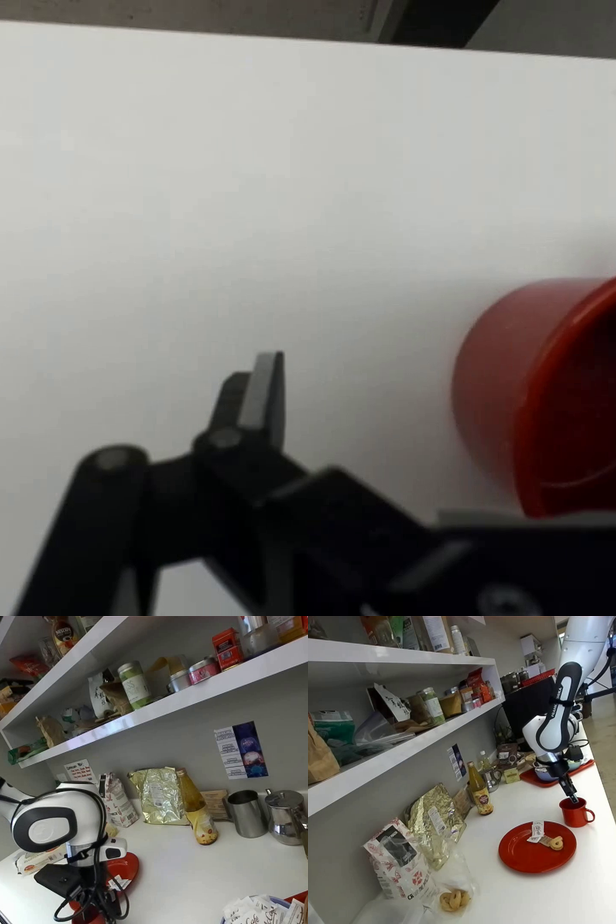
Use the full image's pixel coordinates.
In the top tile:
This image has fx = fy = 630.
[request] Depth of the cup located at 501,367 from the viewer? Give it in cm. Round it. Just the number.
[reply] 18
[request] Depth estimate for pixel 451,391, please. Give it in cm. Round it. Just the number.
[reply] 23
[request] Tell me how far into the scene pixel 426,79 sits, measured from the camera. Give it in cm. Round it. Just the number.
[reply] 23
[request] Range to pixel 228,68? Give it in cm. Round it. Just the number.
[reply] 23
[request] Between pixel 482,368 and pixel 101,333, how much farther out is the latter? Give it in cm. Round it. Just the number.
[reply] 3
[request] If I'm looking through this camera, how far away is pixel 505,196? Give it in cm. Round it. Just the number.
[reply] 23
